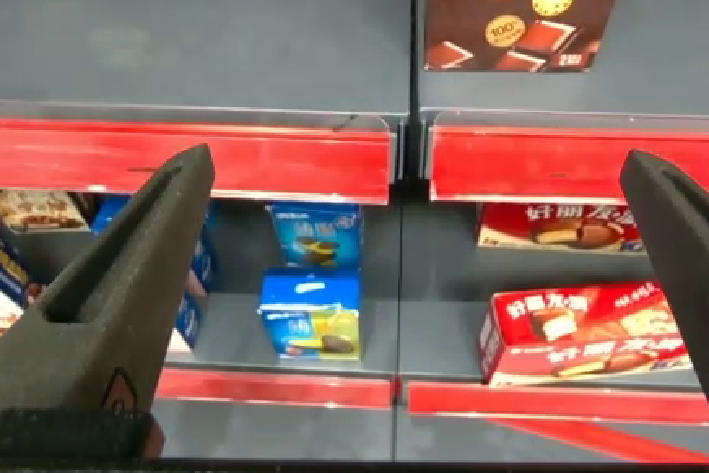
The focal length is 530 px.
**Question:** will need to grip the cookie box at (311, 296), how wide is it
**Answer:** About 10.0 centimeters

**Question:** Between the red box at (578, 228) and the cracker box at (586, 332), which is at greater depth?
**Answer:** The red box

